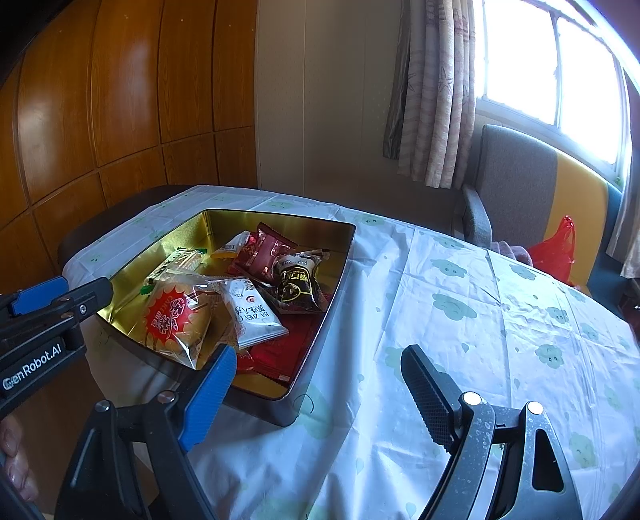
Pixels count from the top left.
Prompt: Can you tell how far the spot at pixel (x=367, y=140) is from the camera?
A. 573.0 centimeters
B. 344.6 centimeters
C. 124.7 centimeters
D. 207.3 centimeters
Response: C

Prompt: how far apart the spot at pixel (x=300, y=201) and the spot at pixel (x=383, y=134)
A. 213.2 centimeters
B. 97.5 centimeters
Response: B

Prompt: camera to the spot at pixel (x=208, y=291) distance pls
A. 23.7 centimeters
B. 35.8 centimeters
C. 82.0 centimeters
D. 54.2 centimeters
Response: A

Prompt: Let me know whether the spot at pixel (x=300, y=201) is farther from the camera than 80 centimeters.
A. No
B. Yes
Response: A

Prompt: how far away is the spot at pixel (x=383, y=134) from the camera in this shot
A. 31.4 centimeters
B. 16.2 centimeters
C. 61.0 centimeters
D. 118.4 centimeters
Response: D

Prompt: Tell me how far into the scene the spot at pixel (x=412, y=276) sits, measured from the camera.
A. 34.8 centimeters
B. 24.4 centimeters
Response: A

